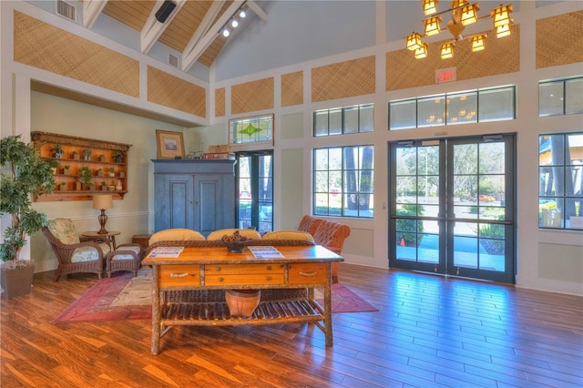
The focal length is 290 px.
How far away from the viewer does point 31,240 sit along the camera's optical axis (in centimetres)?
478

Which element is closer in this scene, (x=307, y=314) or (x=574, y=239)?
(x=307, y=314)

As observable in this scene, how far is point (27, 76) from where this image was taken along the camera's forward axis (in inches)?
164

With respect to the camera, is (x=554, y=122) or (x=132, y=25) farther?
(x=132, y=25)

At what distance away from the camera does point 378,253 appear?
5348mm

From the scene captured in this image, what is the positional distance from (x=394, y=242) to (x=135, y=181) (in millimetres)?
5571

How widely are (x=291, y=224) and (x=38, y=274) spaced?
447cm

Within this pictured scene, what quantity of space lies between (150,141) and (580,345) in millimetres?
7594

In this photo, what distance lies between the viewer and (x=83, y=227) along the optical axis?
5418mm

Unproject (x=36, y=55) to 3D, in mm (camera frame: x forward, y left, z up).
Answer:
(4270, 3777, 2061)

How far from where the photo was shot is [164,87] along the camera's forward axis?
617cm

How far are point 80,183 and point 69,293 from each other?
231 cm

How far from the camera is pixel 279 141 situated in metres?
6.30

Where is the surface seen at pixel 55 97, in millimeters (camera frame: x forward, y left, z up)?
(5031, 4132, 1696)

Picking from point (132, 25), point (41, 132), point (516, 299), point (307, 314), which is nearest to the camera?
point (307, 314)

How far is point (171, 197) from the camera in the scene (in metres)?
6.14

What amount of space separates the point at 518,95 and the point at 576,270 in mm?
2625

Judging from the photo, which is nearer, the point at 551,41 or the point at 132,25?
the point at 551,41

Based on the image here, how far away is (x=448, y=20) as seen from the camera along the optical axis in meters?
4.83

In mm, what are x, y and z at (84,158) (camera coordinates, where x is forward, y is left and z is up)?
(5367, 3864, 654)

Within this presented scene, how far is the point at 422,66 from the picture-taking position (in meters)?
4.95

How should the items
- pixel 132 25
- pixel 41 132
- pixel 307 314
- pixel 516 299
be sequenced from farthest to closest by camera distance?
1. pixel 132 25
2. pixel 41 132
3. pixel 516 299
4. pixel 307 314

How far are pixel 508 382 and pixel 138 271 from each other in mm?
5059
